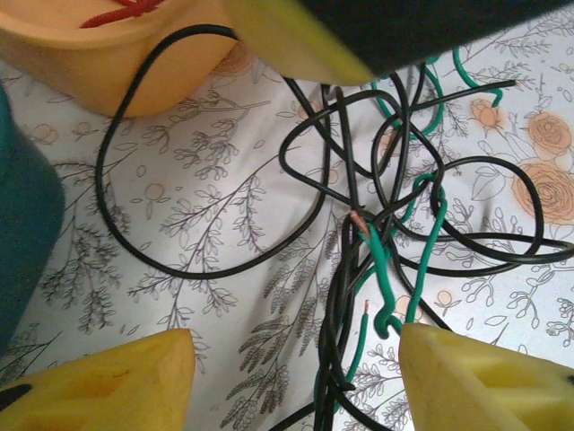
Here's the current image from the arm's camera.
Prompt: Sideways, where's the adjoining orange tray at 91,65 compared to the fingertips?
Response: 8.1 centimetres to the left

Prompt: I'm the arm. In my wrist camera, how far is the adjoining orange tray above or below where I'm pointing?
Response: 6.6 centimetres up

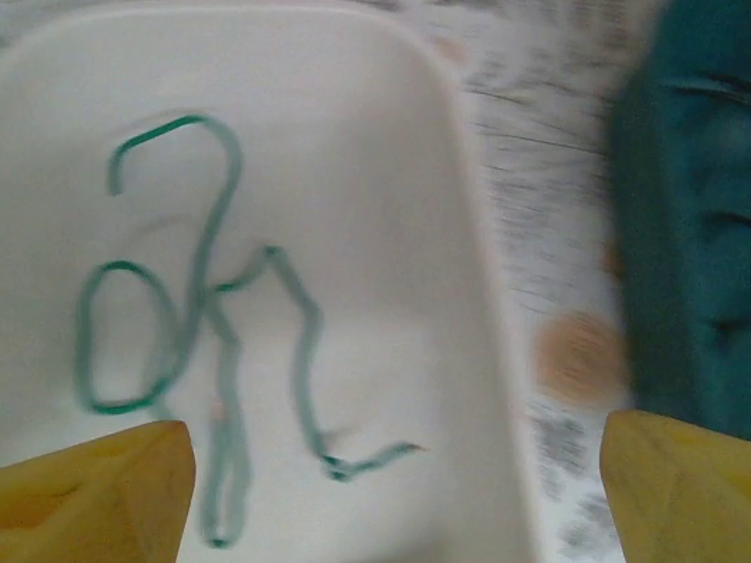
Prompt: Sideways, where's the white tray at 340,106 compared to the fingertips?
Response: 2.2 centimetres to the left

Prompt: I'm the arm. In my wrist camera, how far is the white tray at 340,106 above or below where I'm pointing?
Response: 2.3 centimetres up

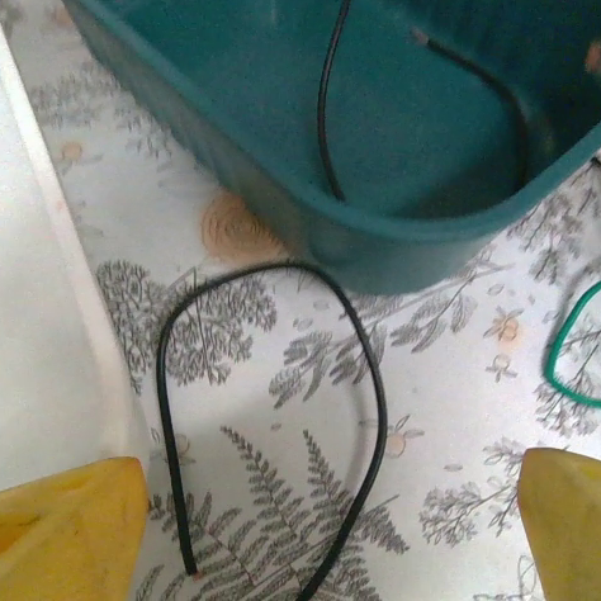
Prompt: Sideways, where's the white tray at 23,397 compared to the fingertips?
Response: 10.5 centimetres to the left

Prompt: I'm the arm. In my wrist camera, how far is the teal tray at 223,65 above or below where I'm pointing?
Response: 6.9 centimetres up

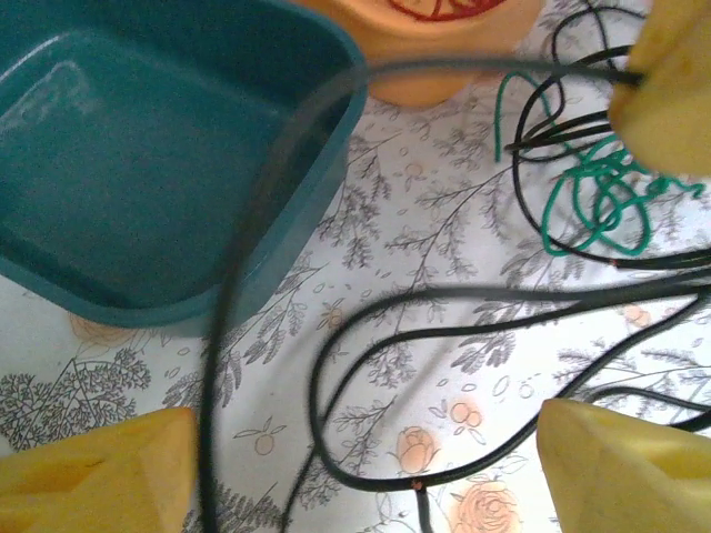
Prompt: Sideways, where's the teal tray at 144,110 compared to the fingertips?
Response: 13.0 centimetres to the left

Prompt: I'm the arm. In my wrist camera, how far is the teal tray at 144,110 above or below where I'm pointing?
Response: 4.4 centimetres up

